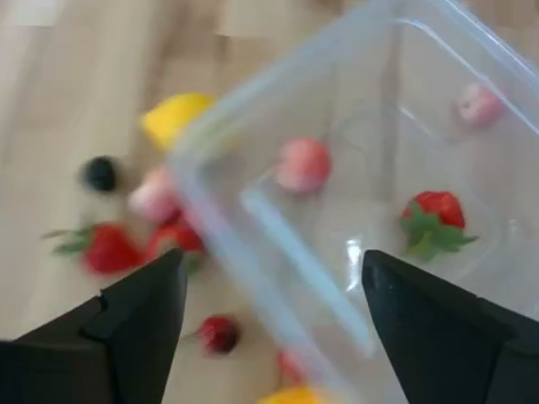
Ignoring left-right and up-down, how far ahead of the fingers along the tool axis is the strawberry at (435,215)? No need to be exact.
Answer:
Approx. 9 centimetres.
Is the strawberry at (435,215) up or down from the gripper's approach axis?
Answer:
Down.
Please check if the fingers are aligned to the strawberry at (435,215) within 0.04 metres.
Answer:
No.
